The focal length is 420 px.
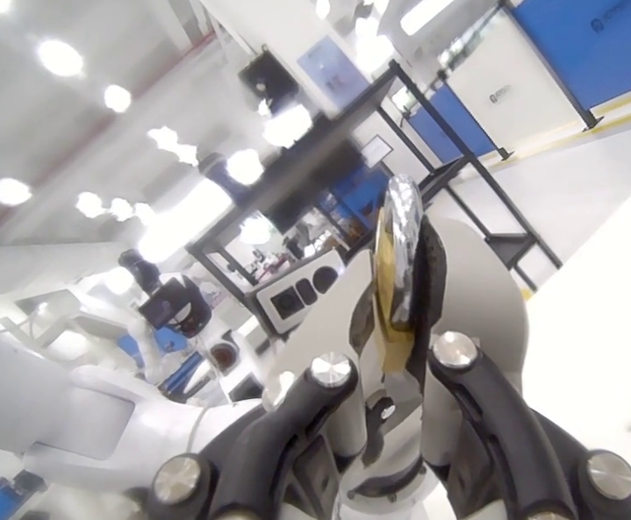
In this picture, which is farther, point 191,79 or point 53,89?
point 191,79

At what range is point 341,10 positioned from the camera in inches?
218.60

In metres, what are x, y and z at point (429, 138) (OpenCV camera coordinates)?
(1.270, -1.377, 4.590)

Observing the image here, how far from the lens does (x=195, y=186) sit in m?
6.371

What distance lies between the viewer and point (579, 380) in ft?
1.280

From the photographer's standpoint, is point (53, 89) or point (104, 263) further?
point (104, 263)

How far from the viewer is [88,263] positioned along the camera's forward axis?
6.700 meters

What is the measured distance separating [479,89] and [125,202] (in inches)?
196.16

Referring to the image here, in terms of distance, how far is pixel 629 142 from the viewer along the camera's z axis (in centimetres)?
218.3

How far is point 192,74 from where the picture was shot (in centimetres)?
559.4

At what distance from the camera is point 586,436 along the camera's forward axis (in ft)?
1.094

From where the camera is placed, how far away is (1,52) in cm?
414.3

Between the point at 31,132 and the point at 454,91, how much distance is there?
181.94 inches

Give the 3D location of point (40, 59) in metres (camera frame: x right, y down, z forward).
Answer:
(-2.574, -1.902, 4.465)

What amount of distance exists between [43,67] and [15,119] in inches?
27.87

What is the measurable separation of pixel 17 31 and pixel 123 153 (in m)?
2.009

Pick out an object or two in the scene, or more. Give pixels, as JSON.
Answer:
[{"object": "silver shackle", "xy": [405, 229]}, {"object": "padlock", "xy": [384, 282]}]

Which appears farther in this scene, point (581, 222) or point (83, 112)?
point (83, 112)
